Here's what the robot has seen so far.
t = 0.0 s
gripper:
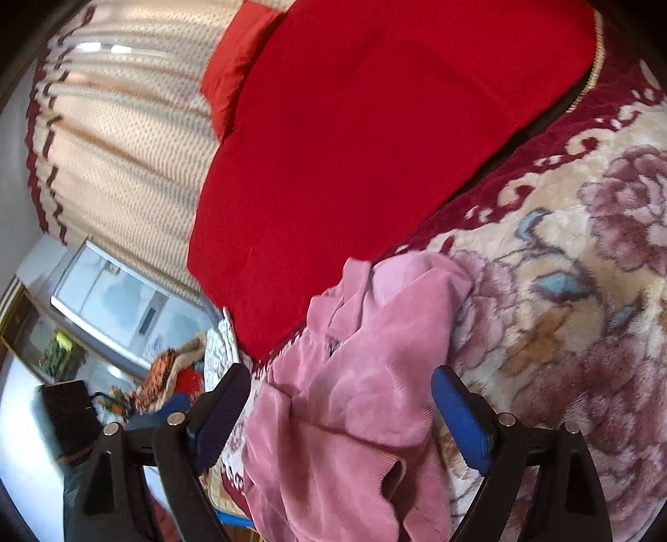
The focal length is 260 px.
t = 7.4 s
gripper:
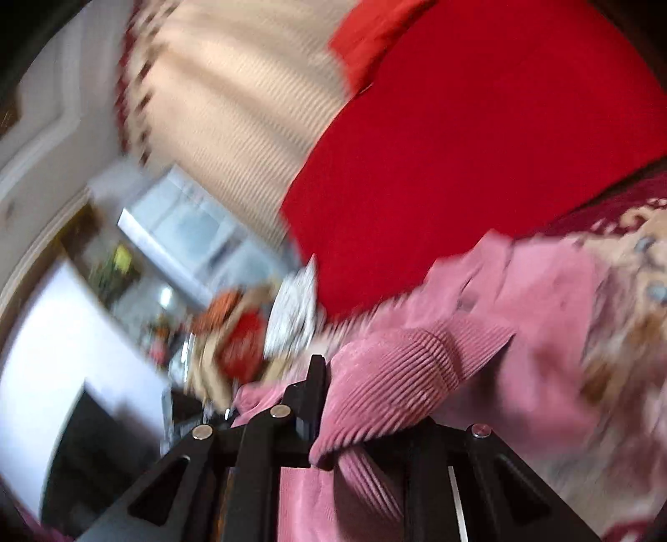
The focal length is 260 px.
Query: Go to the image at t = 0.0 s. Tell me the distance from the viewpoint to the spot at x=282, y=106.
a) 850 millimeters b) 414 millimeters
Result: b
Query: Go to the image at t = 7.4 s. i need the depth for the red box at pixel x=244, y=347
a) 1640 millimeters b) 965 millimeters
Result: b
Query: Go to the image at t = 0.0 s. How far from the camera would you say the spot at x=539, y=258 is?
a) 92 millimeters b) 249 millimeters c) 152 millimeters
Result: c
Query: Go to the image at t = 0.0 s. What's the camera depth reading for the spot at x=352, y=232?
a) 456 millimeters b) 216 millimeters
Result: a
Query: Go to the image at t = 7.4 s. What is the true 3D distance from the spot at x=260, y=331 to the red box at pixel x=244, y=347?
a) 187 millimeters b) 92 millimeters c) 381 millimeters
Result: b
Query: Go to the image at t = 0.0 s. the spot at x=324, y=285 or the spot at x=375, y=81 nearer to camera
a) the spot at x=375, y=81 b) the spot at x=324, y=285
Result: a
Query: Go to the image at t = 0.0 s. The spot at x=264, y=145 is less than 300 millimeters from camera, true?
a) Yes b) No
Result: b
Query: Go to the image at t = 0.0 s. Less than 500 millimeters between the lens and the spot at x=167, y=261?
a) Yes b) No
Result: b
